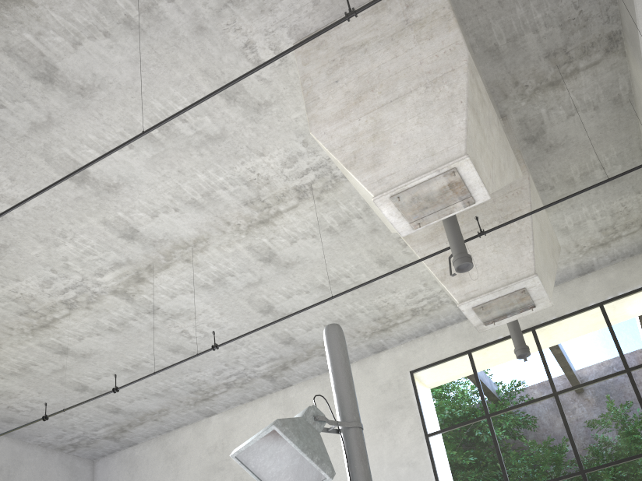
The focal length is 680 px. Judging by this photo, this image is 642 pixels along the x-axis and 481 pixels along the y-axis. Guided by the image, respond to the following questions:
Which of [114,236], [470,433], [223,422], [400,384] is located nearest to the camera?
[114,236]

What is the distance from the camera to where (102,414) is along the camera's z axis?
16.7 metres

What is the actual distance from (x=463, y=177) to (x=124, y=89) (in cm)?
467

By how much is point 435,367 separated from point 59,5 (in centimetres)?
2366

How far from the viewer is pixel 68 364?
47.6 feet

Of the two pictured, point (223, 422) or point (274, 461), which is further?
point (223, 422)

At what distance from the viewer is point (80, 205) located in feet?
35.1

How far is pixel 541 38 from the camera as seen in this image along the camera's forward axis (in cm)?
942

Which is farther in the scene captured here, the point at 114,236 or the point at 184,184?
the point at 114,236

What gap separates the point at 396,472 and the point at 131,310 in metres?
6.65

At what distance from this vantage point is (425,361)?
51.1 feet

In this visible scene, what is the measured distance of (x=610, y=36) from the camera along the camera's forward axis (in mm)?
9567

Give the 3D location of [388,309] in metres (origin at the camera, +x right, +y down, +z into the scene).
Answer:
(1.45, 1.49, 14.66)

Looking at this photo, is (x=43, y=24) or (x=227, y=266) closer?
(x=43, y=24)

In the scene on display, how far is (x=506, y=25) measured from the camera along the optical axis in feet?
30.1

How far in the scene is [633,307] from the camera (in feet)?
92.7

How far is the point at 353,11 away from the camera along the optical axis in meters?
6.15

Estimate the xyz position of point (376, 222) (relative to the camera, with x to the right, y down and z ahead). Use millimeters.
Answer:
(984, -300, 12136)

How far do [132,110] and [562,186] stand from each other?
7.28 meters

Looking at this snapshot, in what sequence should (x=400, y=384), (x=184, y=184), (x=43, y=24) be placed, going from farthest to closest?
(x=400, y=384)
(x=184, y=184)
(x=43, y=24)

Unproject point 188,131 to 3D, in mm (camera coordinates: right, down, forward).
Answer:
(-1830, -1491, 9838)

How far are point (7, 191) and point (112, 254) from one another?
6.74 feet

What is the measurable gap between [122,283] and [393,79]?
22.7ft
